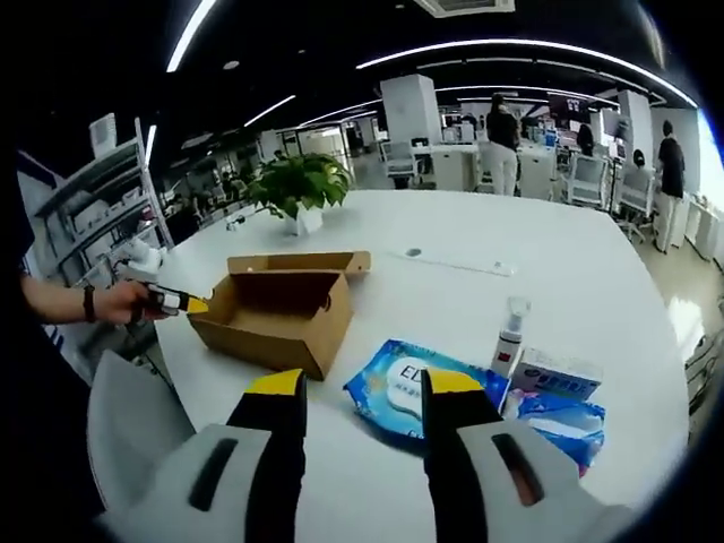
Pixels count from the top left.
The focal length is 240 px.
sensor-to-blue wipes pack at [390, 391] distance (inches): 10
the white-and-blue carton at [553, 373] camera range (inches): 7
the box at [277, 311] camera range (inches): 19
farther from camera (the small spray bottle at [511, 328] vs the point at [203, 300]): point at [203, 300]
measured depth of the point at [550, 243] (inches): 20
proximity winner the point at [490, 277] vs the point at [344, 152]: point at [490, 277]
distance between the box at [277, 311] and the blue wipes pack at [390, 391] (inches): 13
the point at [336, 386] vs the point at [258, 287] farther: point at [258, 287]
